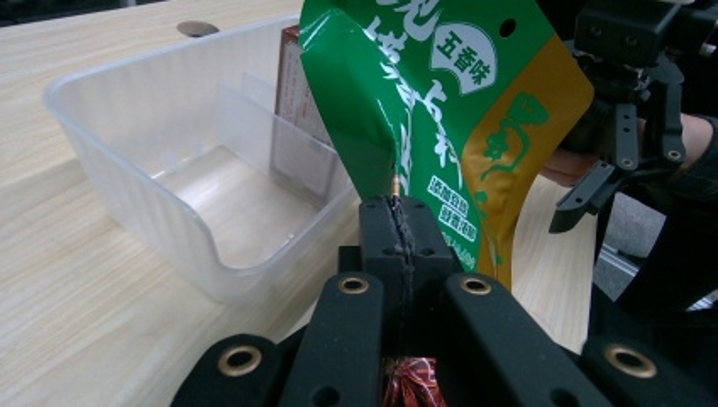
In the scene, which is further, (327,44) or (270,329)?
(270,329)

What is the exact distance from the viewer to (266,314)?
230mm

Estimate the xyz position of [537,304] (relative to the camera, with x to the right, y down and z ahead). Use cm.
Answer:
(14.1, 8.0, 29.0)

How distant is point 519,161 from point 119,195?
8.27 inches

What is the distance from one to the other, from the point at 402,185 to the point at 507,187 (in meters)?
0.063

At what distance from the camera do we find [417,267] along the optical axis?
0.263ft

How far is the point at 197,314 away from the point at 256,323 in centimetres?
3.5

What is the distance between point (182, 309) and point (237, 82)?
7.26 inches

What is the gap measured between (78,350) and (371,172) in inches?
7.15

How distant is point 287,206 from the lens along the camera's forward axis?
11.50 inches

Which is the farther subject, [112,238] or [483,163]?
[112,238]

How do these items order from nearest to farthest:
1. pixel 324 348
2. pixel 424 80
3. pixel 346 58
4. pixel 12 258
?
pixel 324 348 < pixel 346 58 < pixel 424 80 < pixel 12 258

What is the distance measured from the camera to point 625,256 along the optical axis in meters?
1.392

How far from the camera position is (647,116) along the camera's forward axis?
0.667 ft

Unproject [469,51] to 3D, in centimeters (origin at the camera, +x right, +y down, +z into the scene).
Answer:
(4.5, -6.2, 14.9)

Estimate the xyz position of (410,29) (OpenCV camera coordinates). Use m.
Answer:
(0.021, -0.070, 0.147)

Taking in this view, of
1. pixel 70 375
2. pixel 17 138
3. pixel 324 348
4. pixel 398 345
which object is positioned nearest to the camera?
pixel 324 348

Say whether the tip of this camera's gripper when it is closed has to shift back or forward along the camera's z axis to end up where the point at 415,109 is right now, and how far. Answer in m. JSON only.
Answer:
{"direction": "forward", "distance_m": 0.032}

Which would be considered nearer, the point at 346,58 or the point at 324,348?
the point at 324,348

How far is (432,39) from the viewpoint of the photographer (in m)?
0.148

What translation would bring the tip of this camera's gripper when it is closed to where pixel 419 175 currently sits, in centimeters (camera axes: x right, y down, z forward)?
(1.4, -1.9, 3.1)

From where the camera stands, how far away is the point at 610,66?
8.68 inches

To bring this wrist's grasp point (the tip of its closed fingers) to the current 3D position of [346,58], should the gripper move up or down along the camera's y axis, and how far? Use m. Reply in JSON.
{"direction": "up", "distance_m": 0.059}

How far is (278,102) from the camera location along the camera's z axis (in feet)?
0.844

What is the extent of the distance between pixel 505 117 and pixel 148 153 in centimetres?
24.0

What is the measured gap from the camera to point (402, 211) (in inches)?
4.06

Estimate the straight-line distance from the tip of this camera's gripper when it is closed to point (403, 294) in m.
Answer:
0.035
